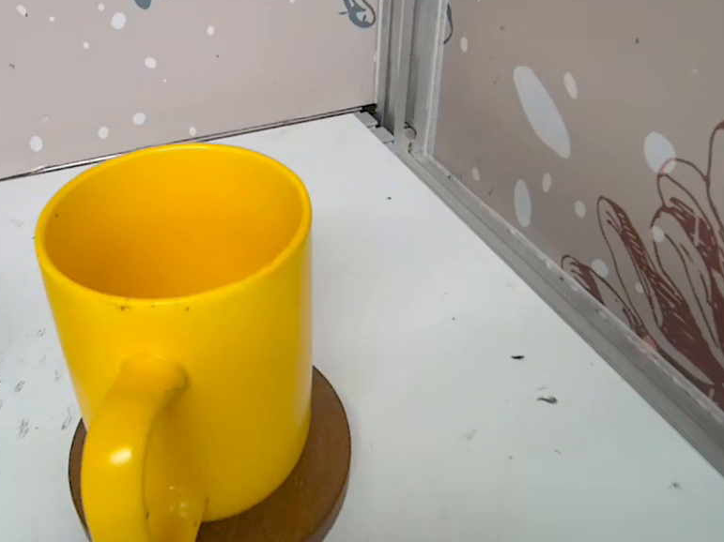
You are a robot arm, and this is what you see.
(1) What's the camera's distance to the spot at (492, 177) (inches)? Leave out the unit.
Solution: 18.9
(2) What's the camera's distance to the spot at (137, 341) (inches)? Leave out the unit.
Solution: 6.0
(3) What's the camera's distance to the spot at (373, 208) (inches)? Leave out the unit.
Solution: 15.5
